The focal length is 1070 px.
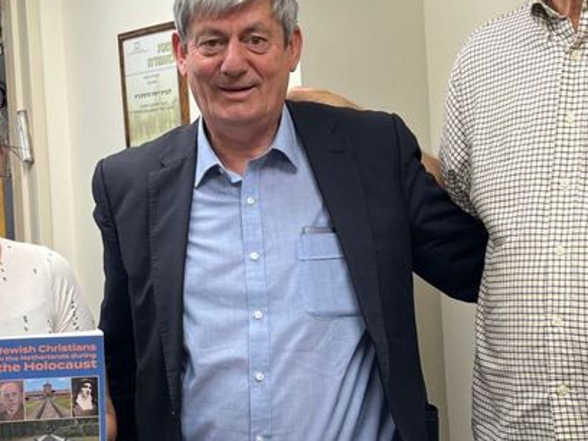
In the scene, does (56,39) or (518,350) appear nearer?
(518,350)

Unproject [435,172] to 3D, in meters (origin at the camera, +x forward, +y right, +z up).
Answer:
(1.83, 0.24, 0.08)

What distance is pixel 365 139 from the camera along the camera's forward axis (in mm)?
1667

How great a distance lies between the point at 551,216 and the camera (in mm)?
1500

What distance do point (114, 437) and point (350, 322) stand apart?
1.37 ft

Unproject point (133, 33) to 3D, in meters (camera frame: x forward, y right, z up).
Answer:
(2.90, -0.44, 0.51)

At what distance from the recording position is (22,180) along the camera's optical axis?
10.6 feet

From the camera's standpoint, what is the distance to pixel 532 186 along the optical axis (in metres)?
1.53

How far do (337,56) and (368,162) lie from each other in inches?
35.5

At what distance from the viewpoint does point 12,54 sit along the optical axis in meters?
3.16

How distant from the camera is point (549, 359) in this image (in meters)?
1.49

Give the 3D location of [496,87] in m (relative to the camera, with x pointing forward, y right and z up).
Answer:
(1.64, 0.31, 0.20)

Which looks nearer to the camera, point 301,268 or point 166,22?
point 301,268

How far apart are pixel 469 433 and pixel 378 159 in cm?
123

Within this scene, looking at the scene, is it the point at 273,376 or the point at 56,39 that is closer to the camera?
the point at 273,376

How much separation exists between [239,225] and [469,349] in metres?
1.17

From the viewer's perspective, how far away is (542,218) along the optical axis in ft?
4.95

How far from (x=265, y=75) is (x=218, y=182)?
19 centimetres

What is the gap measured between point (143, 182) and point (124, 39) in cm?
137

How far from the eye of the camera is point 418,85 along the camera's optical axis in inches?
106

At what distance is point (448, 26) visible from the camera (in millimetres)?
2650
